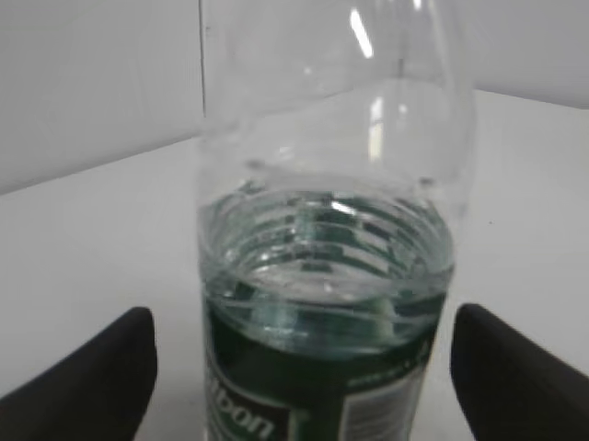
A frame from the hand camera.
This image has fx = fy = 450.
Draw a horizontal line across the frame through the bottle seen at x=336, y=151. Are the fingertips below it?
Yes.
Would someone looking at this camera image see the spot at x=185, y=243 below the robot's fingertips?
No.
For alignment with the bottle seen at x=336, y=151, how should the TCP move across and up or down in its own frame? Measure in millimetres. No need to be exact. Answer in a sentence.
Move the gripper 34 mm to the right and 28 mm down.
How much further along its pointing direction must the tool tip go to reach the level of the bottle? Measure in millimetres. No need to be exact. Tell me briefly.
314 mm ahead.
